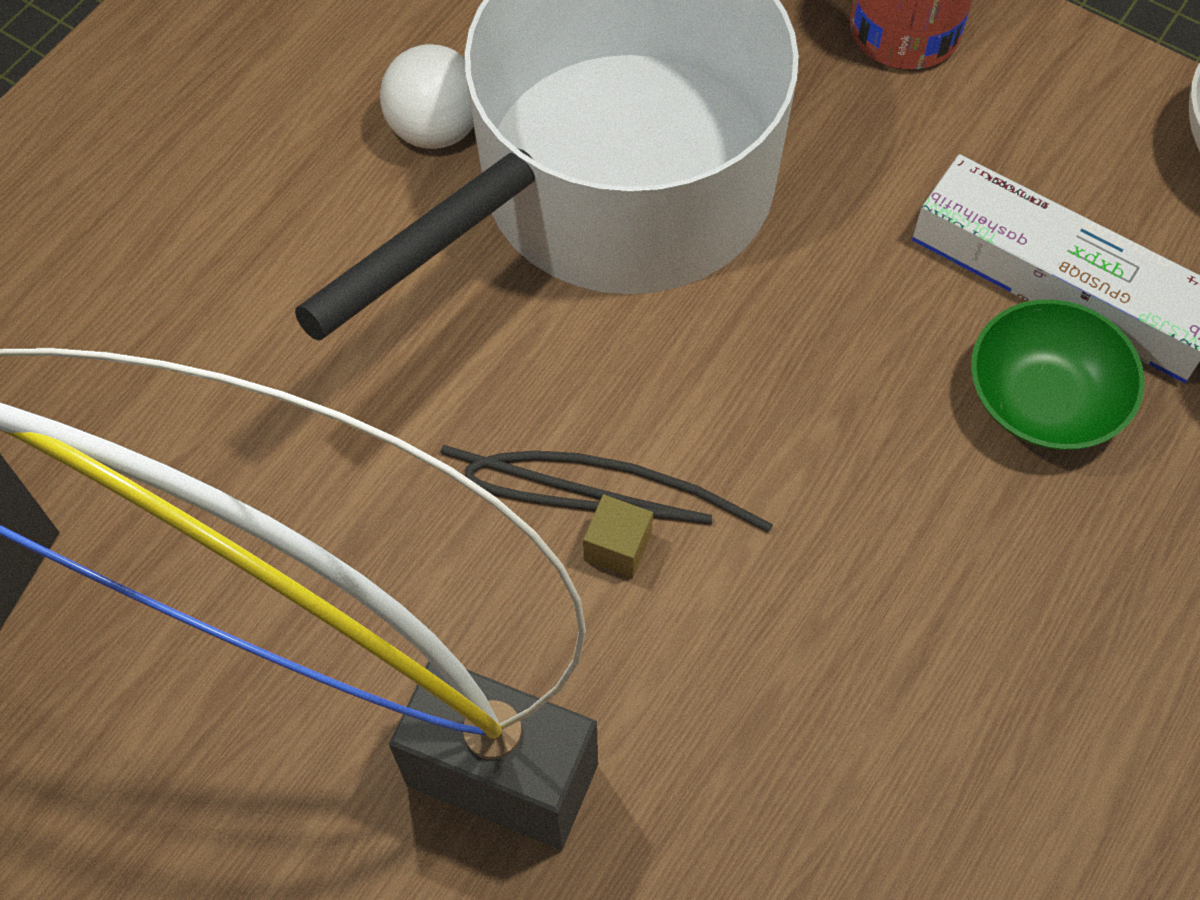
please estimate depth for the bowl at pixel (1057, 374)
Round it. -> about 100 centimeters
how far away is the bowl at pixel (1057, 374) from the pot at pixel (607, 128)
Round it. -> about 34 centimeters
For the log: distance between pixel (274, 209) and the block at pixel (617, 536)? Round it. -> about 34 centimeters
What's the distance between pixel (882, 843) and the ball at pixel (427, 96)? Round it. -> about 53 centimeters
